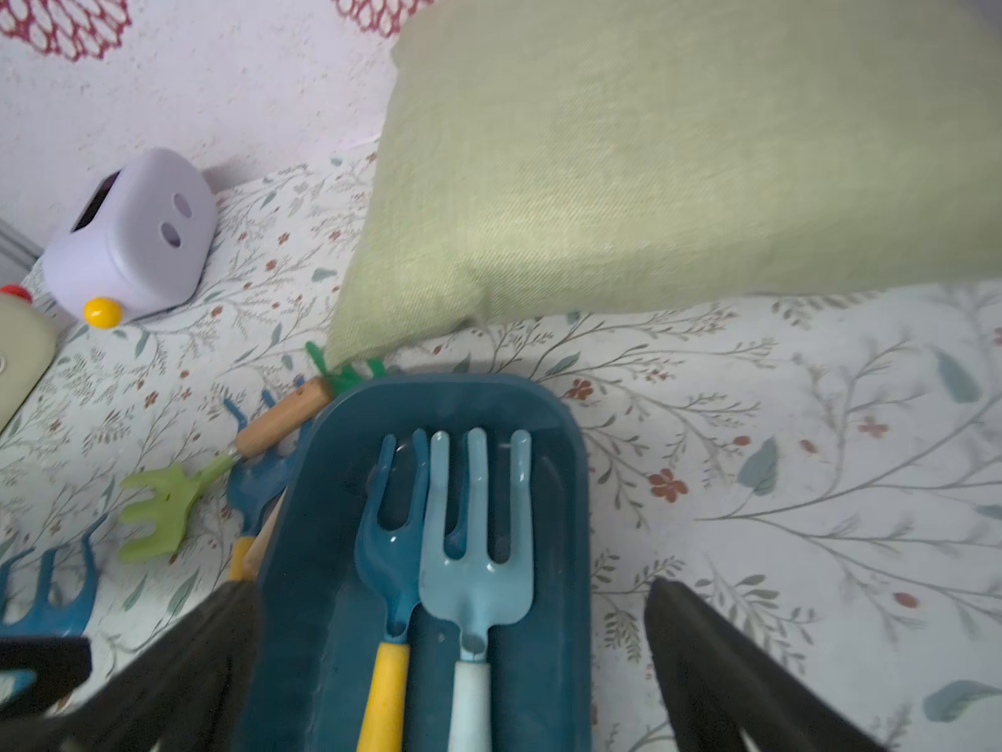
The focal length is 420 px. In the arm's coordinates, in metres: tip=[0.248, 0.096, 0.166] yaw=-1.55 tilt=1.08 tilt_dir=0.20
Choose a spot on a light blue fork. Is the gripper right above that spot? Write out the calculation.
Light blue fork: pixel (476, 591)
Where the gripper would land: (549, 643)
Gap right in the image ≈ -0.035 m
Gap up in the image ≈ 0.023 m
Image right, in the arm's axes = (cos(yaw), sin(yaw)) = (cos(-1.55), sin(-1.55)) = (0.021, -1.000)
Image up, in the arm's axes = (-sin(yaw), cos(yaw)) = (1.000, 0.021)
Move = gap right × image right + gap up × image up = -0.035 × (0.021, -1.000) + 0.023 × (1.000, 0.021) = (0.022, 0.035) m
Target = tip + move = (0.248, 0.096) + (0.022, 0.035) = (0.270, 0.131) m
Length of the move = √(0.022² + 0.035²) = 0.041 m
Lined up (within 0.02 m)? 0.041 ≥ 0.02, so no
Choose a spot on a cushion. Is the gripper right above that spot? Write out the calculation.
Cushion: pixel (630, 155)
Where the gripper would land: (549, 643)
Gap right in the image ≈ 0.080 m
Gap up in the image ≈ 0.200 m
Image right, in the arm's axes = (cos(yaw), sin(yaw)) = (cos(-1.55), sin(-1.55)) = (0.021, -1.000)
Image up, in the arm's axes = (-sin(yaw), cos(yaw)) = (1.000, 0.021)
Move = gap right × image right + gap up × image up = 0.080 × (0.021, -1.000) + 0.200 × (1.000, 0.021) = (0.202, -0.076) m
Target = tip + move = (0.248, 0.096) + (0.202, -0.076) = (0.450, 0.020) m
Length of the move = √(0.202² + (-0.076)²) = 0.216 m
Lined up (within 0.02 m)? 0.216 ≥ 0.02, so no
